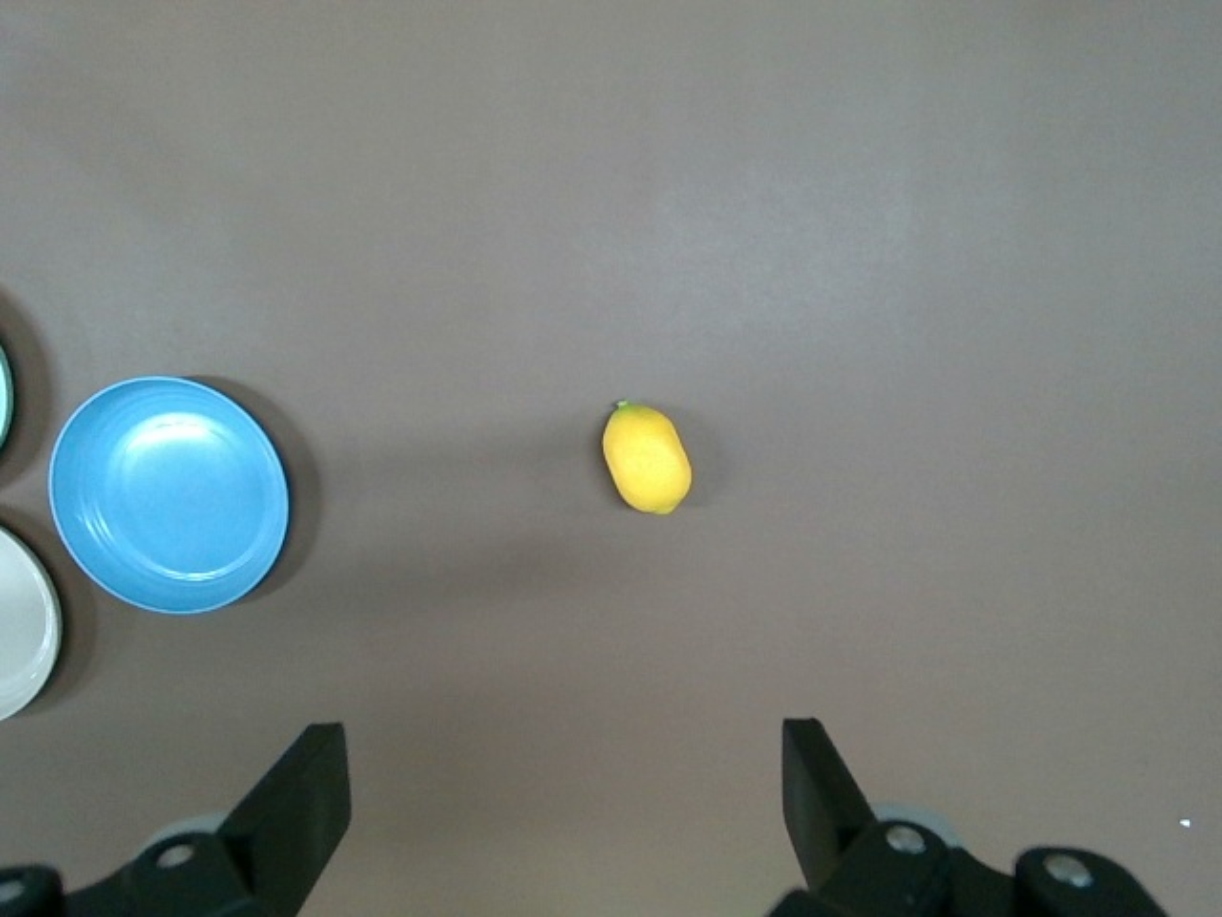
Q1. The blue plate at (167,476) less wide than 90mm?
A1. No.

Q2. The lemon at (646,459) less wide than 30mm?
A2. No.

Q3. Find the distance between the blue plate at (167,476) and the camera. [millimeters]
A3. 614mm.

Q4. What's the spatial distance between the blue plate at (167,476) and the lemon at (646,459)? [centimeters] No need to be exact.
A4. 40cm.

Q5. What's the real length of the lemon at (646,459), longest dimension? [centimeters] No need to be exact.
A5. 9cm.

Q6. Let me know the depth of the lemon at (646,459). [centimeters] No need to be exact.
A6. 55cm.

